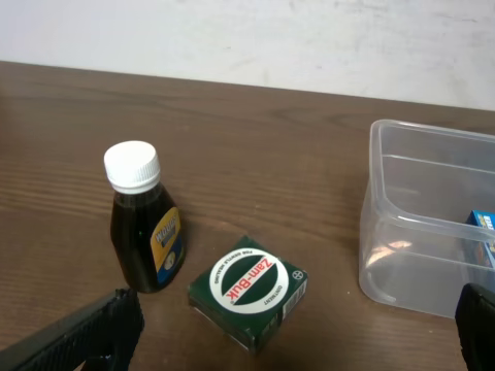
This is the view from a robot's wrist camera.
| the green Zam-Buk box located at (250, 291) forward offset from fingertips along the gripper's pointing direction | 10.6 centimeters |
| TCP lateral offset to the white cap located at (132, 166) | left: 9.3 centimeters |
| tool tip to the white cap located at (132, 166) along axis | 11.2 centimeters |
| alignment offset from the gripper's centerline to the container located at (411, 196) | right: 11.8 centimeters and down: 8.0 centimeters |
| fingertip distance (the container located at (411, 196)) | 26.0 centimeters |
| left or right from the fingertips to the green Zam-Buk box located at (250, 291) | left |
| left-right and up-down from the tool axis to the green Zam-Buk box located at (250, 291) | left: 2.8 centimeters and down: 9.5 centimeters |
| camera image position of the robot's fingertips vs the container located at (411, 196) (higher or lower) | lower |
